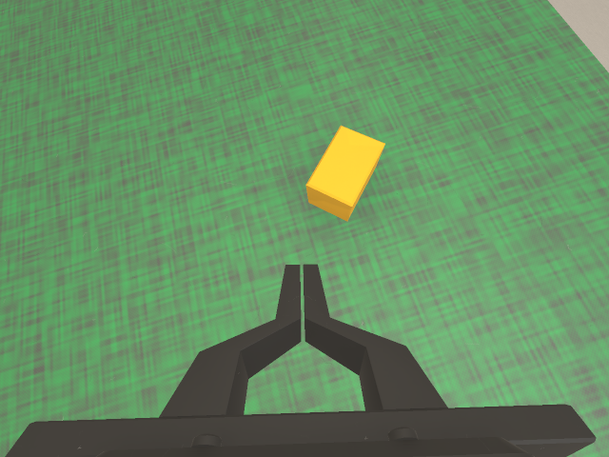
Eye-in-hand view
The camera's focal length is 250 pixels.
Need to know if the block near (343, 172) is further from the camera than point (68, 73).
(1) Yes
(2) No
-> 2
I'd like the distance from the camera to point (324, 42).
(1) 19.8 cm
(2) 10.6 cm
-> 1
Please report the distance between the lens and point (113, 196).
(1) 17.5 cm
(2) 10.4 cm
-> 1
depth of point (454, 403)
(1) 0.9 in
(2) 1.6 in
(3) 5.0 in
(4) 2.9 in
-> 3
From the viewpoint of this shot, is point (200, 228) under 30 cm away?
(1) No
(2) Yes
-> 2
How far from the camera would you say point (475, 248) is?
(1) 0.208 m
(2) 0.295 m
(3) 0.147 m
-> 3
